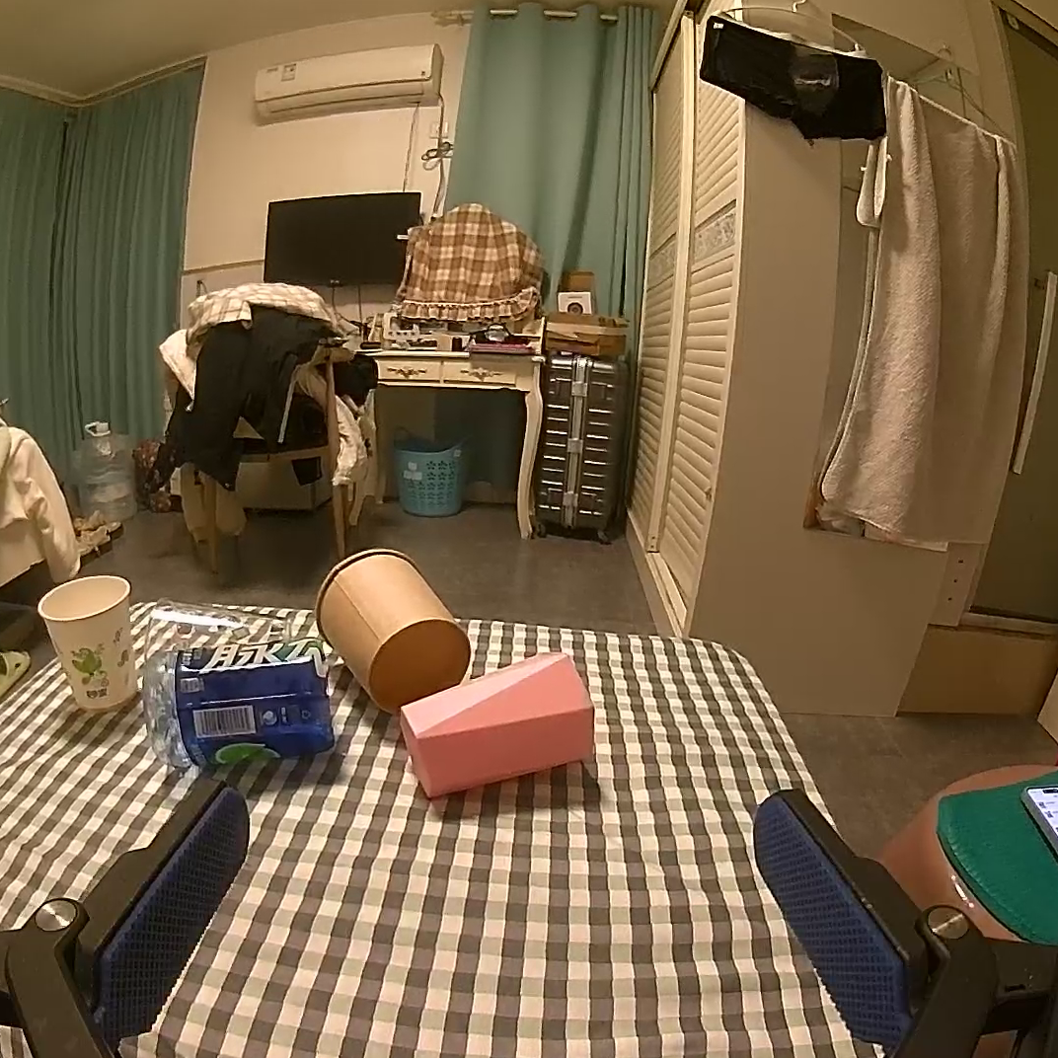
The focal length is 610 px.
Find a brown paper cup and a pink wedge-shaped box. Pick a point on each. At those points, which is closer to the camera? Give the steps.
Brown paper cup: at (397, 638), depth ≈ 36.1 cm
Pink wedge-shaped box: at (523, 717), depth ≈ 31.4 cm
Compare the depths: 31.4 < 36.1
Answer: pink wedge-shaped box
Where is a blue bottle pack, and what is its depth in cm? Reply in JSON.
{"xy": [221, 705], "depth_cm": 30.4}
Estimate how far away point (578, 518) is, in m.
2.321
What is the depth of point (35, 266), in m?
2.197
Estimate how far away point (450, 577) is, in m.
1.964
